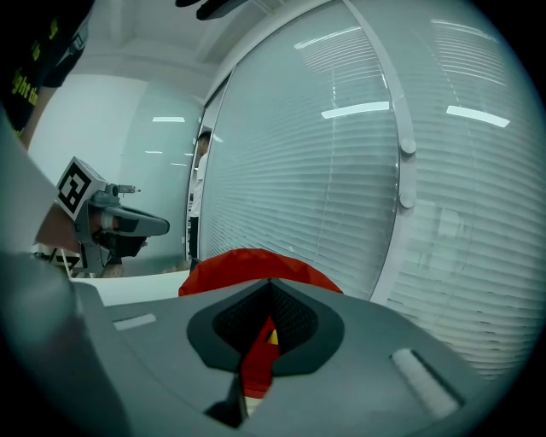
Pixel (354, 129) is how far from the camera?

231 millimetres

farther from camera: pixel (318, 228) or pixel (201, 191)?

pixel (201, 191)

Quick one: depth of pixel (210, 127)?

1542 millimetres

Need depth of pixel (380, 247) from the camera.

202 millimetres

Which is further off, pixel (263, 156) or pixel (344, 218)?

pixel (263, 156)

Could you work out the distance between pixel (318, 228) and pixel (210, 127)?

2087 millimetres

